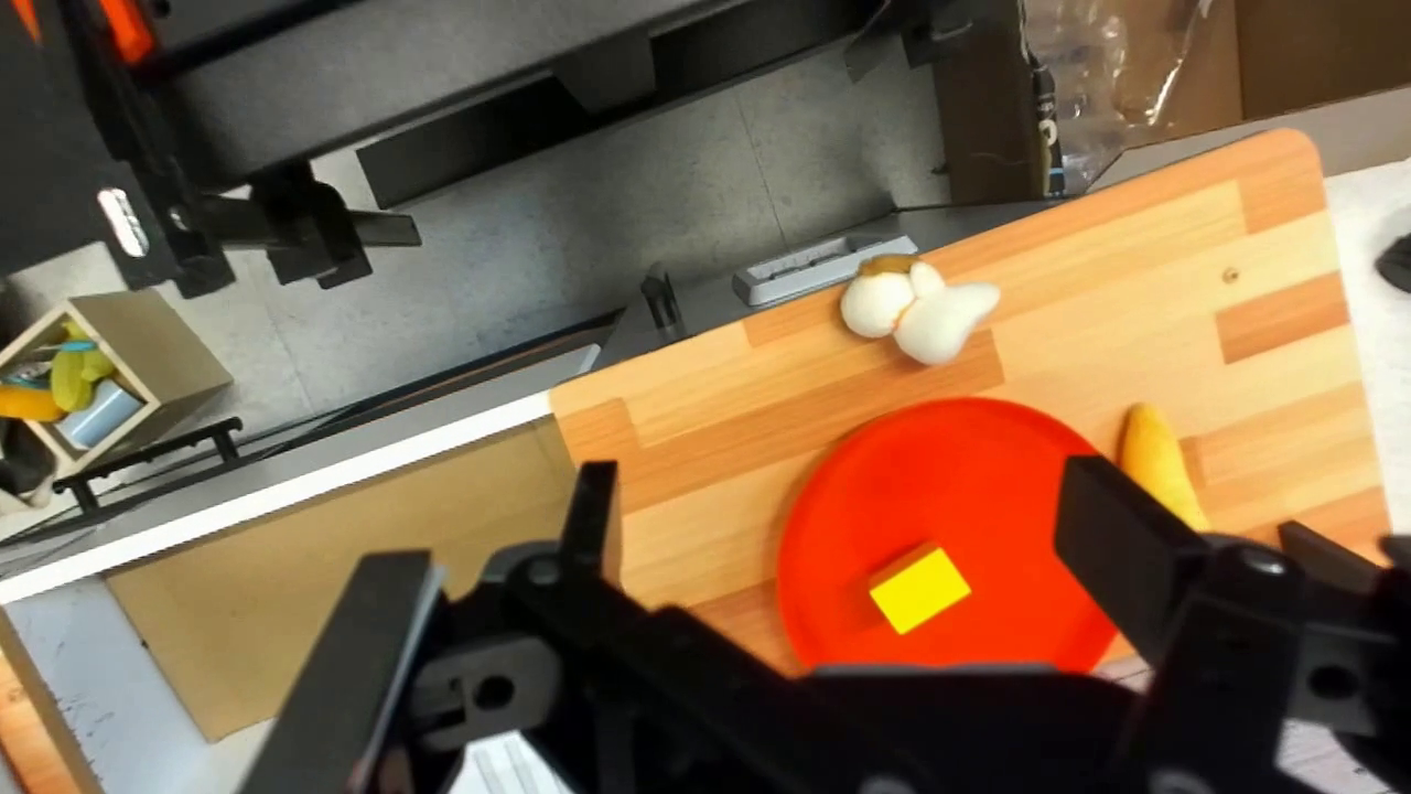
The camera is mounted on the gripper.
the yellow block longest dimension ... 46 millimeters
the yellow block - width ... 30 millimeters
true distance the carrot located at (1161, 463) to the red plate located at (970, 463) ... 95 millimeters
range to the yellow block ... 421 millimeters
the red plate camera distance ... 432 millimeters
